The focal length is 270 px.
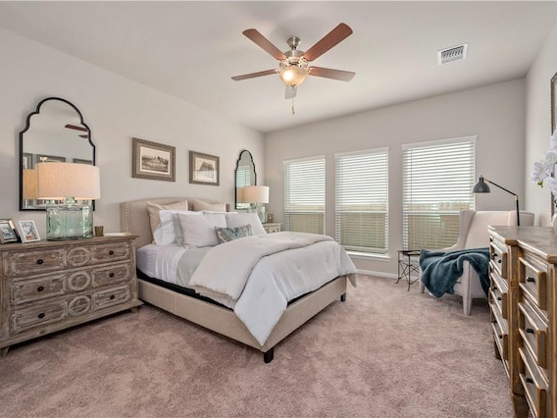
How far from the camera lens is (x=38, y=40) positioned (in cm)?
254

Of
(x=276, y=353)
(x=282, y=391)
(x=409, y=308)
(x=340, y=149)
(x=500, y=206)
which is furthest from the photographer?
(x=340, y=149)

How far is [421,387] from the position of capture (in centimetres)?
167

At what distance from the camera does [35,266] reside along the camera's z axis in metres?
2.17

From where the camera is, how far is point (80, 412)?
1468 mm

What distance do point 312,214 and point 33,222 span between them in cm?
395

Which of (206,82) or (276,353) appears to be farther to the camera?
(206,82)

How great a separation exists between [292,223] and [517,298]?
4.18m

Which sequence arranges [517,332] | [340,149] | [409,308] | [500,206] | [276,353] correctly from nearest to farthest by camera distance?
[517,332]
[276,353]
[409,308]
[500,206]
[340,149]

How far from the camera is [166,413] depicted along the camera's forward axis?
1465mm

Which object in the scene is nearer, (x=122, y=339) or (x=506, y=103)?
(x=122, y=339)

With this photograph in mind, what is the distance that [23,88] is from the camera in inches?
98.2

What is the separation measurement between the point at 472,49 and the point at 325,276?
273 cm

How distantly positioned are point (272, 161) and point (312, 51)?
3.40m

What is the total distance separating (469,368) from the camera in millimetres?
1848

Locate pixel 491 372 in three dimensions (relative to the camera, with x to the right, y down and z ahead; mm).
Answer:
(1434, 1099, 1795)

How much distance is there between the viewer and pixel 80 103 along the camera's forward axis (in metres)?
2.90

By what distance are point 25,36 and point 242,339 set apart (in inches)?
133

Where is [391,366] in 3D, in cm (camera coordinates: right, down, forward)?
(80, 111, 188)

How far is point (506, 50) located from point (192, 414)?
13.5 feet

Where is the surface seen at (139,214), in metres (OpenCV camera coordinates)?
(-1.73, 0.07, 3.31)

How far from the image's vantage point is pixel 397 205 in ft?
13.8

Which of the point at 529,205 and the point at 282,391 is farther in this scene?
the point at 529,205
